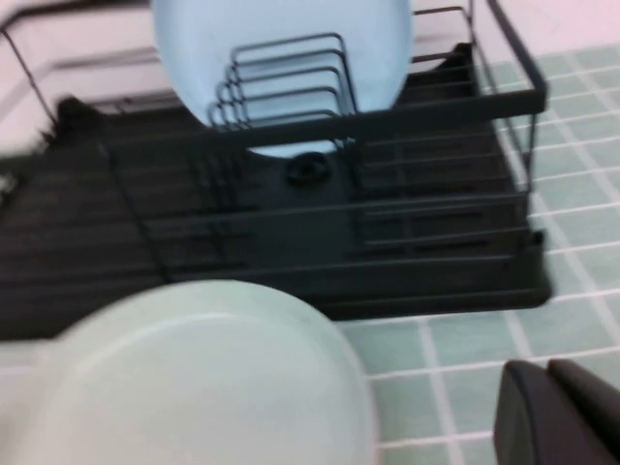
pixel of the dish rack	(292, 233)
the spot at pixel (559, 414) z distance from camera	91 millimeters.
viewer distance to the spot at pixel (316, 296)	319 millimeters.
